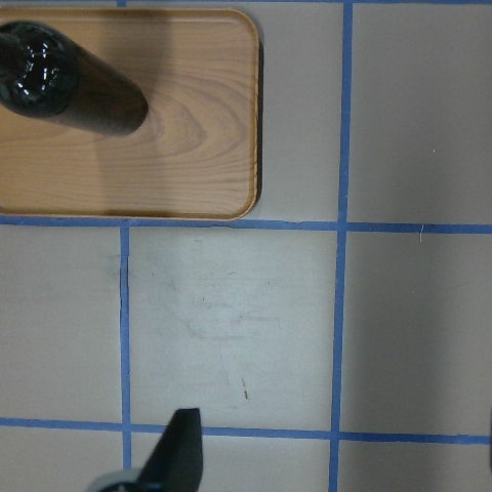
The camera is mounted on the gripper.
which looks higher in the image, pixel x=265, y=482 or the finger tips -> the finger tips
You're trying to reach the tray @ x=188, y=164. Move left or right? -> left
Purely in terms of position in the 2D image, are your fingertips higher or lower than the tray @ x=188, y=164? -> lower
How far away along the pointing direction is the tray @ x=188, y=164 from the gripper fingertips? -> 15 inches
